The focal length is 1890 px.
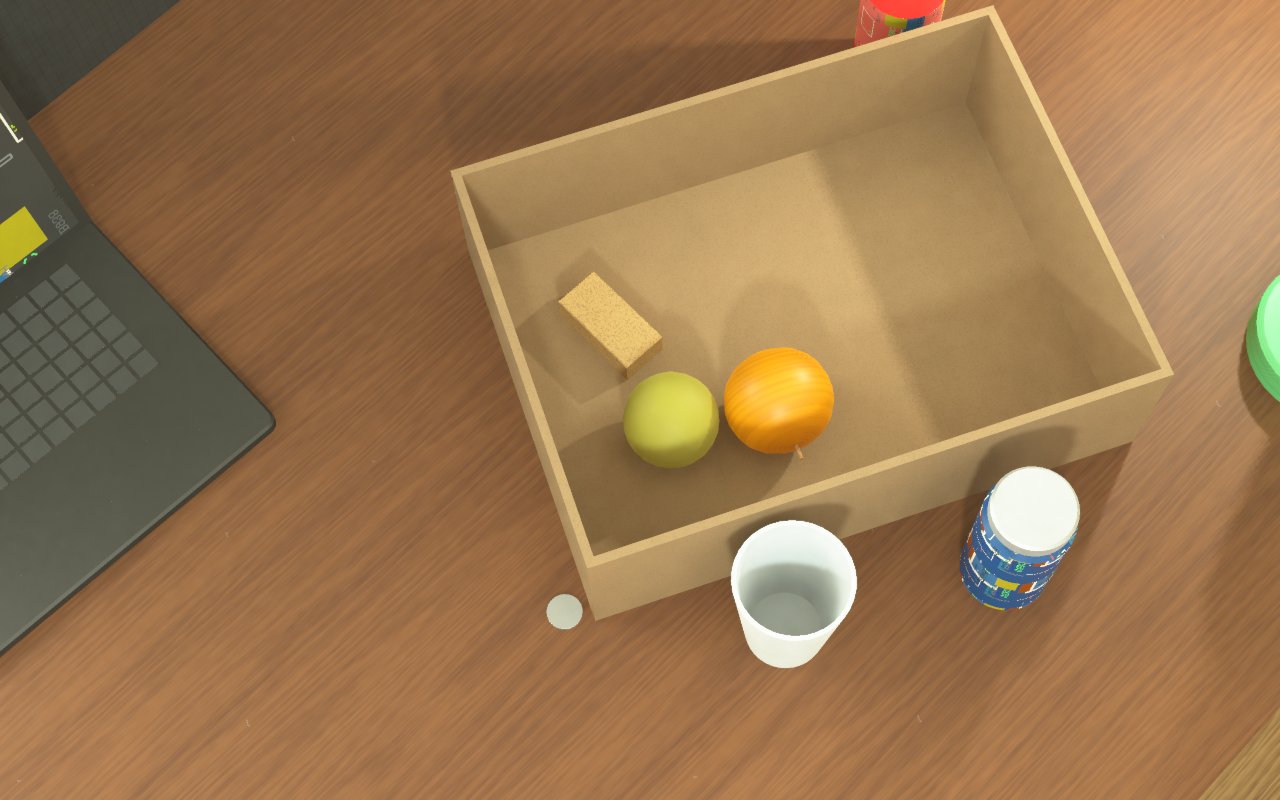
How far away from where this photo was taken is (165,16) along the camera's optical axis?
1.487 metres

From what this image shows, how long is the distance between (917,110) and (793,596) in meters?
0.391

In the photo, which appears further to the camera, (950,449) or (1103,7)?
(1103,7)

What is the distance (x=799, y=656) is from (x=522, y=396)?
0.851 ft

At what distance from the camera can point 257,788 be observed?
1254mm

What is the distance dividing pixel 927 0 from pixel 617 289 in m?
0.301

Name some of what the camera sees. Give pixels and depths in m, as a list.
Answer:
- cup (792,590): 1.289 m
- jar (1019,538): 1.172 m

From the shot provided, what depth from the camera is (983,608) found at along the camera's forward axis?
4.235 feet

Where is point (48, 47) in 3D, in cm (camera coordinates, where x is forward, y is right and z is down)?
(141.3, -44.2, -26.3)

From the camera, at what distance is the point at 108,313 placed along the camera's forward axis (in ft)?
4.511

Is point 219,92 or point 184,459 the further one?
point 219,92

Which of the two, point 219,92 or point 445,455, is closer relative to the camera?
point 445,455

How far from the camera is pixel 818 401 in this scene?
1280 mm

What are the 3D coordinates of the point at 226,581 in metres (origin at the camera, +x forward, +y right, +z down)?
(1.309, -0.286, 0.126)

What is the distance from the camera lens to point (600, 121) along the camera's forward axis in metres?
1.443

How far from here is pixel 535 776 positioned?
1.253 meters

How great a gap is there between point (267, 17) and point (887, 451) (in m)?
0.595

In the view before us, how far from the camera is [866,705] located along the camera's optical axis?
126.7cm
